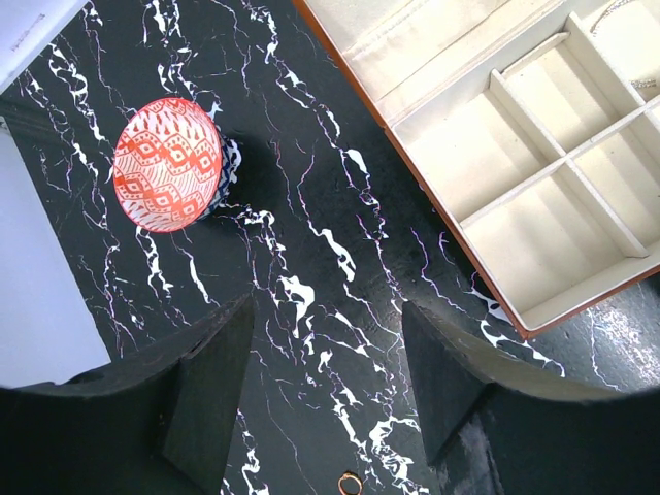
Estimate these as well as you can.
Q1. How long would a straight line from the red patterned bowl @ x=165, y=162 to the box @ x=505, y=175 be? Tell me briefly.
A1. Around 12.1 in, point to point.

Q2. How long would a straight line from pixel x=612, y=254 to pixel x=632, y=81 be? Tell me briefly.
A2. Around 4.8 in, point to point.

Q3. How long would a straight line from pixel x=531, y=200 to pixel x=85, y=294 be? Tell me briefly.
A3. Around 18.3 in, point to point.

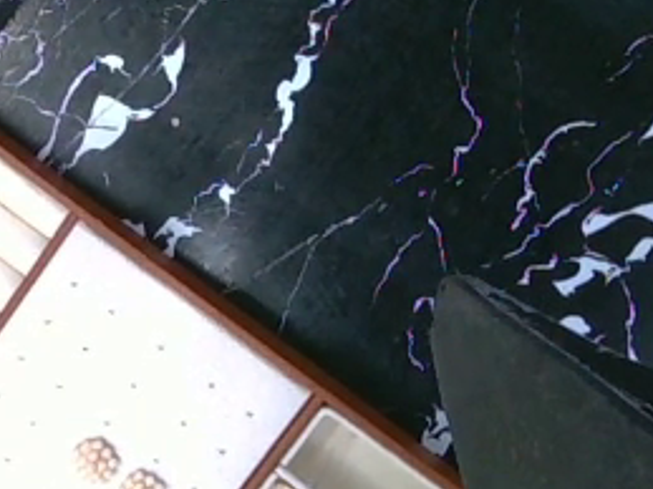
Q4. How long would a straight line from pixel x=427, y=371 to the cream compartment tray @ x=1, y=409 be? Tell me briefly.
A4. Around 5.3 in, point to point.

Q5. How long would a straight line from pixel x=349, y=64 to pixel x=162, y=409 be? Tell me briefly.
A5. Around 4.8 in, point to point.

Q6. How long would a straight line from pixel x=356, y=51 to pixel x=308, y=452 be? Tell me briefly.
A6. Around 4.9 in, point to point.

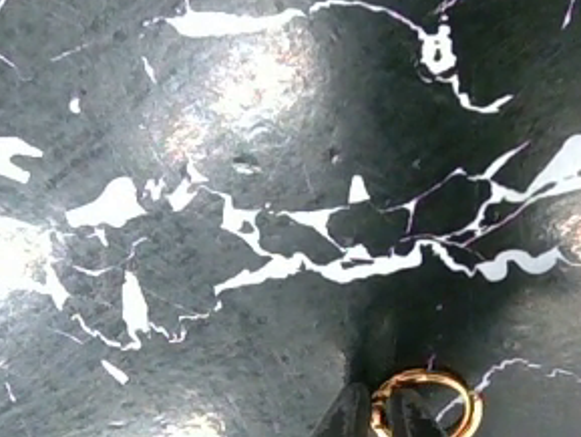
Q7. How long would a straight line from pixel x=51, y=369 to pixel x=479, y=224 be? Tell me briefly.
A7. Around 3.5 in, point to point.

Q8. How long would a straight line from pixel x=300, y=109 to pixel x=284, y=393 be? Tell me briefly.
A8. Around 2.2 in, point to point.

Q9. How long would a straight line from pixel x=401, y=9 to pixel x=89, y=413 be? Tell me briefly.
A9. Around 4.0 in, point to point.

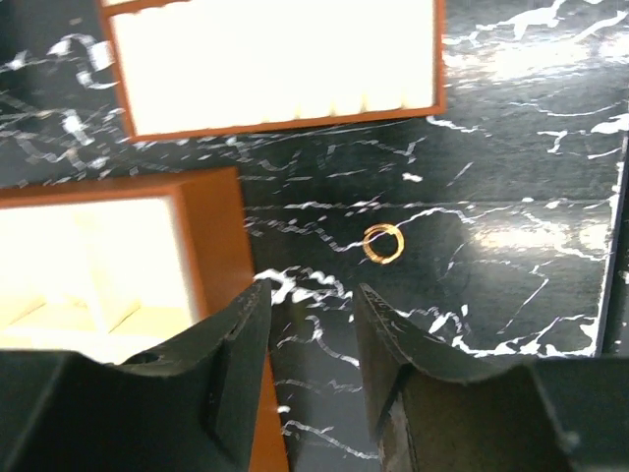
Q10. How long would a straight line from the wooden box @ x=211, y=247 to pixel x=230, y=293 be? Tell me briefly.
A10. Around 1.2 in, point to point.

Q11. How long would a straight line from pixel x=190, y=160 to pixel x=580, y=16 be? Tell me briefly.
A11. Around 7.7 in, point to point.

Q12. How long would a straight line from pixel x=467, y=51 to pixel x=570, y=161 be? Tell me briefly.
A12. Around 2.7 in, point to point.

